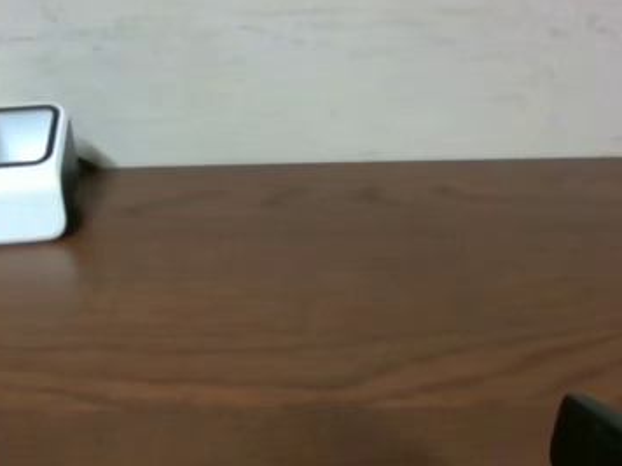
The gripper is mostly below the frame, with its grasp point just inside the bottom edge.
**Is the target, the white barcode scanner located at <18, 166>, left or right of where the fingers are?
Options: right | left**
left

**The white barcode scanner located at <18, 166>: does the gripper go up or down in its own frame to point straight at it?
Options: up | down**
down

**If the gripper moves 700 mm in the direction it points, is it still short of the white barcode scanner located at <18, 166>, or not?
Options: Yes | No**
No

